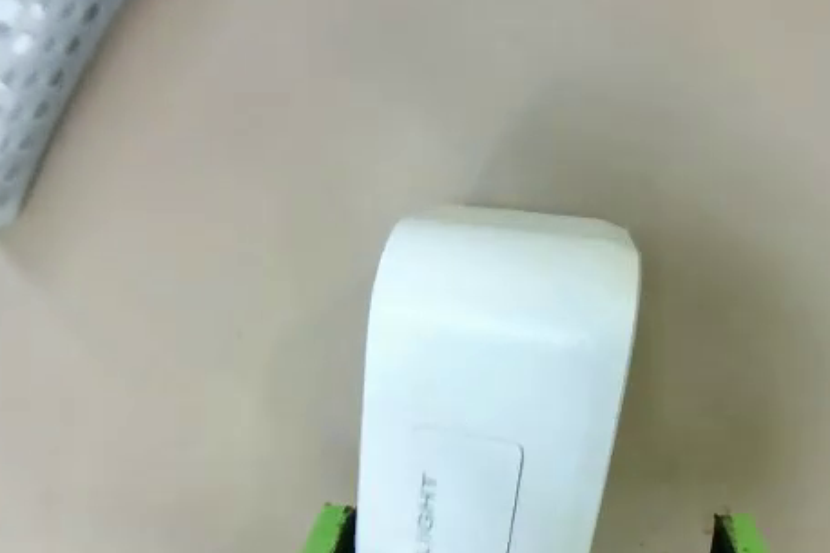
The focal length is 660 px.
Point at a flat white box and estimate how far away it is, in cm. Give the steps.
Position in the image: (495, 417)
Edges: (360, 462), (603, 488)
Apparent size = sqrt((603 - 360)**2 + (488 - 462)**2) = 244 px
Actual size ~ 4.8 cm
Depth = focal length * actual size / apparent size = 660 * 4.8 / 244 = 13.0 cm
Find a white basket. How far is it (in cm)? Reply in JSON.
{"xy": [6, 38], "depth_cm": 13.1}
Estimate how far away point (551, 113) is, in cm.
17.0
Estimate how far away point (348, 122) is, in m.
0.176
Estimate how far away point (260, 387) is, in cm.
20.0
